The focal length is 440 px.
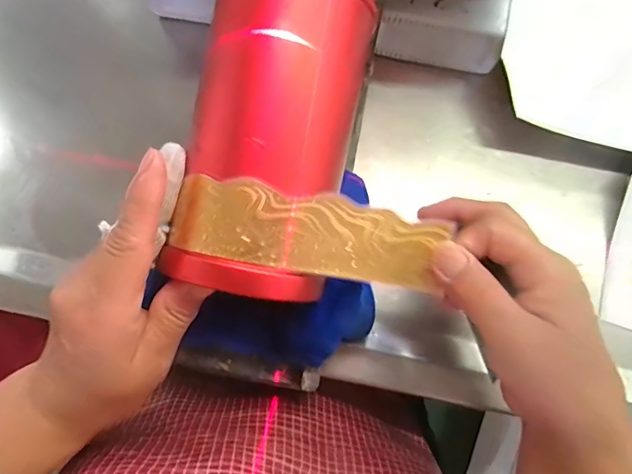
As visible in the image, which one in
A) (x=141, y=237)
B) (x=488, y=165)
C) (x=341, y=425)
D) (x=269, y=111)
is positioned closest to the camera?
(x=141, y=237)

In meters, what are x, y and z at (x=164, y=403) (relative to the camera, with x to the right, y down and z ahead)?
(-0.107, 0.117, 0.313)

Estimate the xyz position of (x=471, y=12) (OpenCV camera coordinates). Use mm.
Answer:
(112, -162, 320)

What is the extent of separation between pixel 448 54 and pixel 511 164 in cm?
9.9

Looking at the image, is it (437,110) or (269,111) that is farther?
(437,110)

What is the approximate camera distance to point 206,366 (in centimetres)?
29.1

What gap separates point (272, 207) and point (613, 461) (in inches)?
7.80

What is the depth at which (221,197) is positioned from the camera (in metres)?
0.21

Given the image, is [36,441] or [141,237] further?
[36,441]

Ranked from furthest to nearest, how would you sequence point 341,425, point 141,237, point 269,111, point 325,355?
point 341,425 → point 325,355 → point 269,111 → point 141,237

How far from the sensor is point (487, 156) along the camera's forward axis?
34.8cm

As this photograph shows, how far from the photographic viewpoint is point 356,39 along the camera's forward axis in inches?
9.38

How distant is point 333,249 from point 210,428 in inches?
5.90

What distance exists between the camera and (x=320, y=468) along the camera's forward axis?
0.895 feet

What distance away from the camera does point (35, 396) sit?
0.23 meters

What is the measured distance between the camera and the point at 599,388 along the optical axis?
20.9 cm

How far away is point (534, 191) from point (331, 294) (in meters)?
0.19

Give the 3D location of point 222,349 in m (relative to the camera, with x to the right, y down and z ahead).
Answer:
(-0.060, 0.073, 0.287)

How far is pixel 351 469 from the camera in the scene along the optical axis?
27.9cm

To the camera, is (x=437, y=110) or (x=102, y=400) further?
(x=437, y=110)

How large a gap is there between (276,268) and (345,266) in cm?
3.6

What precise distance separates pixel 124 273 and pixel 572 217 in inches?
12.37

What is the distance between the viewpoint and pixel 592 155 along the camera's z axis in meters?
0.34
